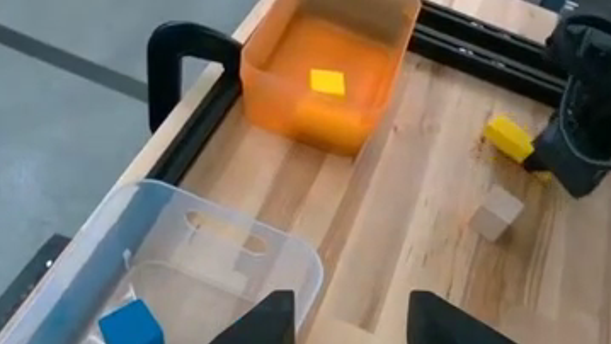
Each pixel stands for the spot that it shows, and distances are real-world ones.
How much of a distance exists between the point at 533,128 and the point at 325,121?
0.765 feet

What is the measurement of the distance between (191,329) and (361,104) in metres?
0.272

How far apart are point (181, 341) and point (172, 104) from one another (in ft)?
0.888

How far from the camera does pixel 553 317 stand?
1.395ft

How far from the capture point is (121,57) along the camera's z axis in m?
1.821

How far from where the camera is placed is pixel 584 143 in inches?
16.65

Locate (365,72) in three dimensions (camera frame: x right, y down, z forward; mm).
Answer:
(60, -99, 568)

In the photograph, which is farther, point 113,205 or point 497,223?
point 497,223

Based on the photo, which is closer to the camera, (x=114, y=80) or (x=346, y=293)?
(x=346, y=293)

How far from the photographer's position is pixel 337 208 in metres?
0.457

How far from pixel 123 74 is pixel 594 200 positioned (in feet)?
5.085

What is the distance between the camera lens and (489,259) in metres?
0.450

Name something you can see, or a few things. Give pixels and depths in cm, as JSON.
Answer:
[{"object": "plain wood block", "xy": [499, 213], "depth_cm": 44.4}]

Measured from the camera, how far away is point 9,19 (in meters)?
1.843

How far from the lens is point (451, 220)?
47.0cm

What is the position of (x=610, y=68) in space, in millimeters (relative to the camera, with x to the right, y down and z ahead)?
(215, -72, 394)

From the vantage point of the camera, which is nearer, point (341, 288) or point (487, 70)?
point (341, 288)

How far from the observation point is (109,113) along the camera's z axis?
65.10 inches
